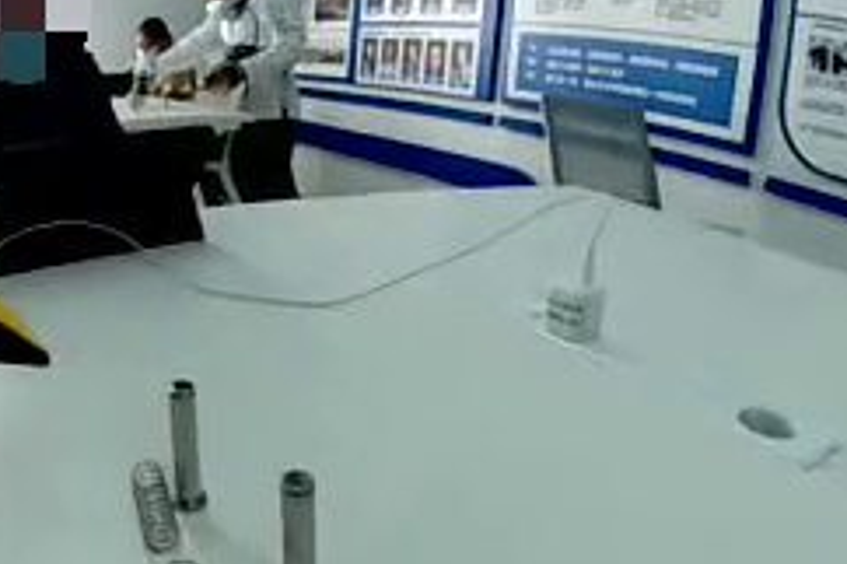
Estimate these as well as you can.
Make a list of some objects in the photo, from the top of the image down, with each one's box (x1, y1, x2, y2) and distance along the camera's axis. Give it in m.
gray mesh chair: [542, 95, 662, 210]; 2.025 m
white power adapter: [542, 210, 609, 343]; 0.529 m
metal pin: [168, 378, 206, 511]; 0.309 m
metal spring: [133, 462, 178, 553]; 0.303 m

